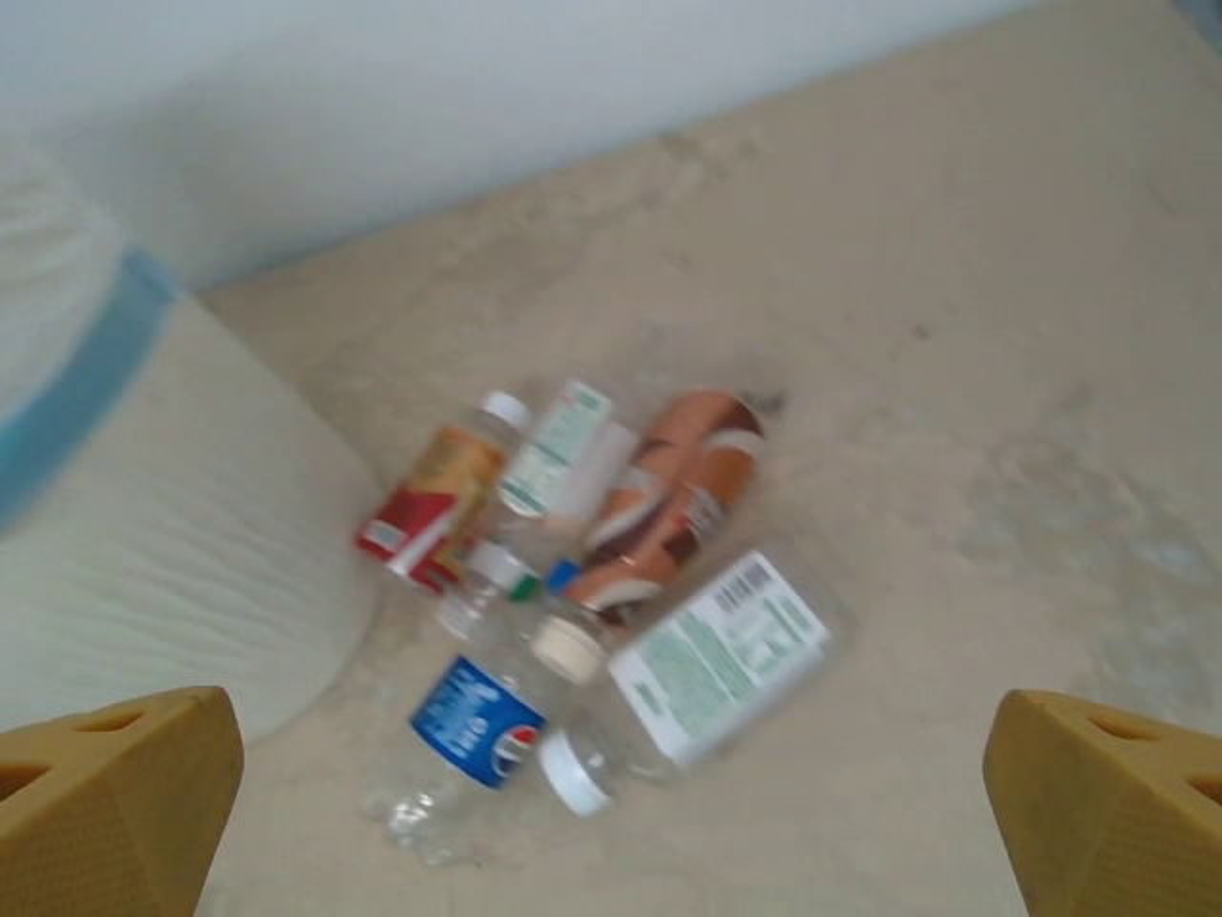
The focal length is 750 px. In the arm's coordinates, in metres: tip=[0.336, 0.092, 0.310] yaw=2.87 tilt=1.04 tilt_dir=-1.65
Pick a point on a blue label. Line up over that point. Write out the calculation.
Blue label: at (468, 721)
Where the gripper would land: (826, 852)
Offset right in the picture ≈ -0.153 m
Offset up in the picture ≈ 0.055 m
Picture right, in the arm's axes = (cos(yaw), sin(yaw)) = (cos(2.87), sin(2.87)) = (-0.963, 0.268)
Picture up, in the arm's axes = (-sin(yaw), cos(yaw)) = (-0.268, -0.963)
Move = offset right × picture right + offset up × picture up = -0.153 × (-0.963, 0.268) + 0.055 × (-0.268, -0.963) = (0.133, -0.094) m
Target = tip + move = (0.336, 0.092) + (0.133, -0.094) = (0.469, -0.002) m
Distance to move = √(0.133² + (-0.094)²) = 0.163 m
Already lined up (within 0.02 m)? 0.163 ≥ 0.02, so no
